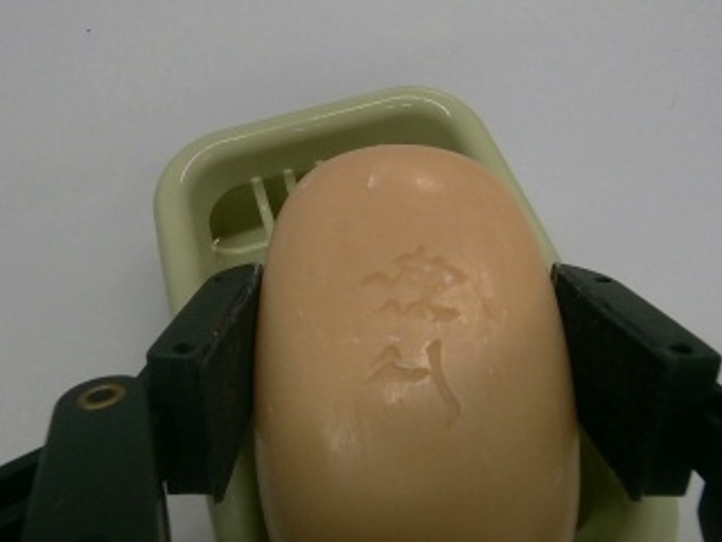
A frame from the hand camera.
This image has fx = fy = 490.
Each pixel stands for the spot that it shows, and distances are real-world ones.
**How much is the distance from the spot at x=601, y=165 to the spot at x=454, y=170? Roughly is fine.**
Measured point to point, the spot at x=601, y=165 and the spot at x=454, y=170 are 9 centimeters apart.

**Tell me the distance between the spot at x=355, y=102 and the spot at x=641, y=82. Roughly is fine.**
Taking depth into account, the spot at x=355, y=102 and the spot at x=641, y=82 are 11 centimeters apart.

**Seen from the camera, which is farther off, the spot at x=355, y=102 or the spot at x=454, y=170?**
As for the spot at x=355, y=102 and the spot at x=454, y=170, the farther away is the spot at x=355, y=102.

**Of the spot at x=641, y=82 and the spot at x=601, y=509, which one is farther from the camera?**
Depth comparison of the spot at x=601, y=509 and the spot at x=641, y=82: the farther is the spot at x=641, y=82.

